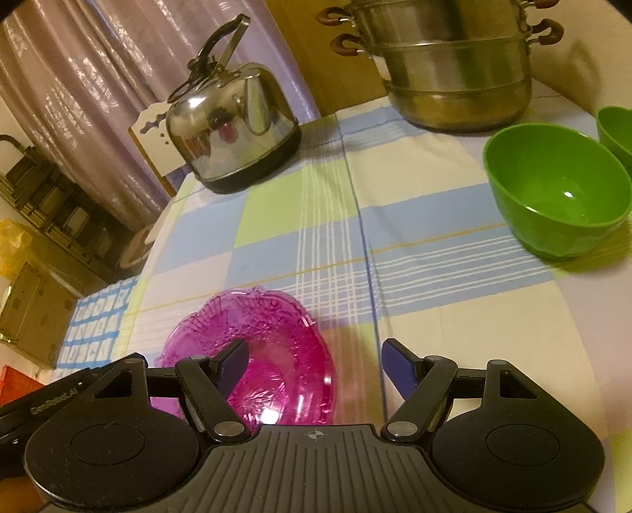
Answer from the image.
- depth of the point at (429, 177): 33.5 centimeters
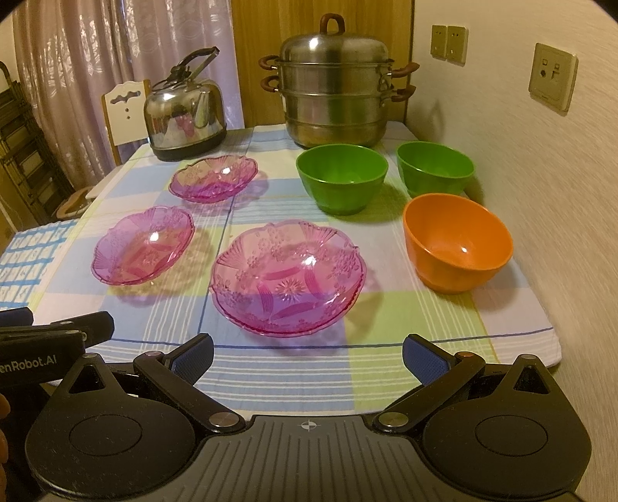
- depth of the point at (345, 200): 42.6 centimeters
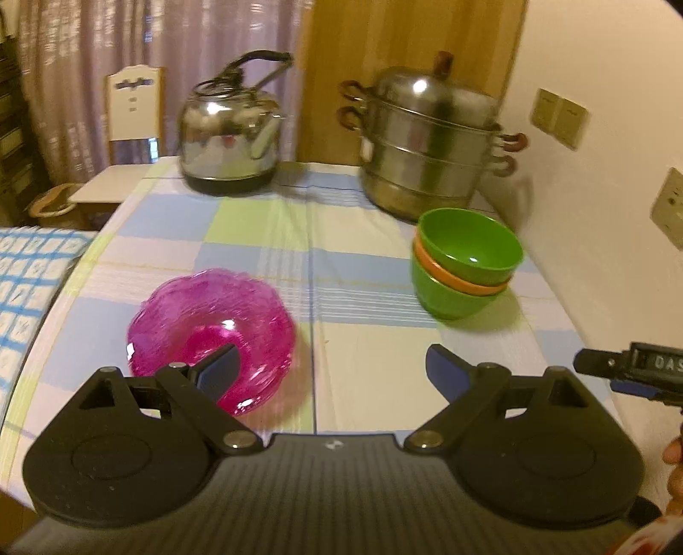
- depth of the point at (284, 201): 61.2 centimeters
